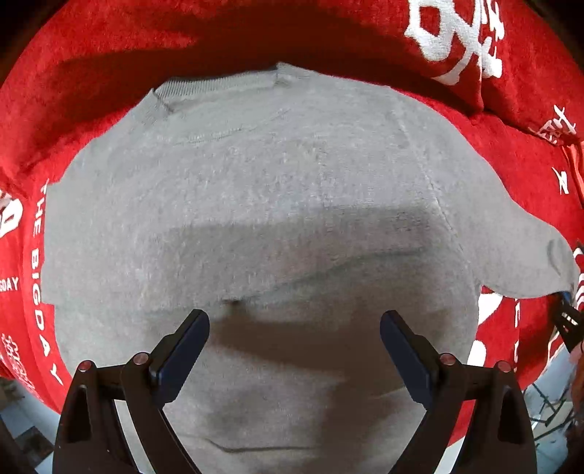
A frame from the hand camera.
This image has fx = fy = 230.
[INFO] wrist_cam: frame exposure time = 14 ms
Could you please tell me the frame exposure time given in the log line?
The logged frame exposure time is 14 ms.
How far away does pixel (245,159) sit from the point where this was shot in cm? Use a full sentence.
The distance between the camera and pixel (245,159) comes out to 16 cm.
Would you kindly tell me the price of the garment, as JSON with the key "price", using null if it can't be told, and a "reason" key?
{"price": null, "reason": "The price can't be told from the photo."}
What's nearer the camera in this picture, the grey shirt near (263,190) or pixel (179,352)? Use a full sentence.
Comparing how far the grey shirt near (263,190) and pixel (179,352) are from the camera, the nearer is pixel (179,352).
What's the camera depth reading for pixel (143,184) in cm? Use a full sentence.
Looking through the camera, pixel (143,184) is about 15 cm away.
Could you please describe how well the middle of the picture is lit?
Fairly evenly, with soft shadows
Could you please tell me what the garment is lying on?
It is lying on a red cloth with white patterns and lettering.
